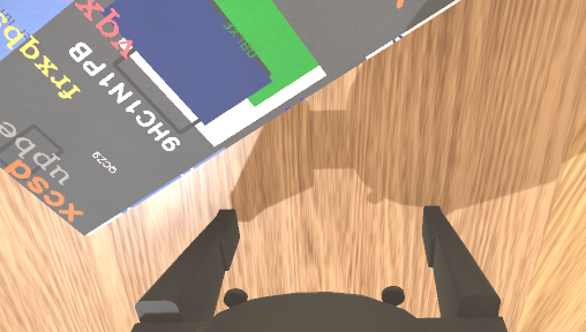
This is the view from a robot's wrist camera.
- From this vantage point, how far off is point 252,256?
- 173 millimeters.
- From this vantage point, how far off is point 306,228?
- 163 millimeters.
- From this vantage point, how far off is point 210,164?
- 153 millimeters.
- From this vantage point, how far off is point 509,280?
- 167 millimeters.
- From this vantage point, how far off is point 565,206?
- 147 millimeters.
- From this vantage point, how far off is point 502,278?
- 166 millimeters.
